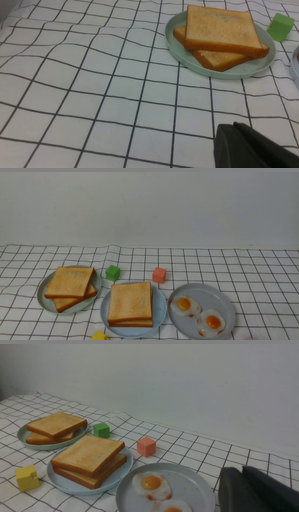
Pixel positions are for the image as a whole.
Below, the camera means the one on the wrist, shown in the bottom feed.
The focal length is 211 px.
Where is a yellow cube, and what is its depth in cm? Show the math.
Pixel: (27, 478)
Edge pixels: (24, 467), (30, 489)
Span in pixels = sqrt((30 - 24)^2 + (489 - 467)^2) = 23 px
True span ≈ 4.7 cm
Depth = focal length * true span / span in pixels = 211 * 4.7 / 23 = 43.1 cm
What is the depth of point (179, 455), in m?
0.546
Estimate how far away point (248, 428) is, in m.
0.581
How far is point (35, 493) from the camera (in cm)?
41.9
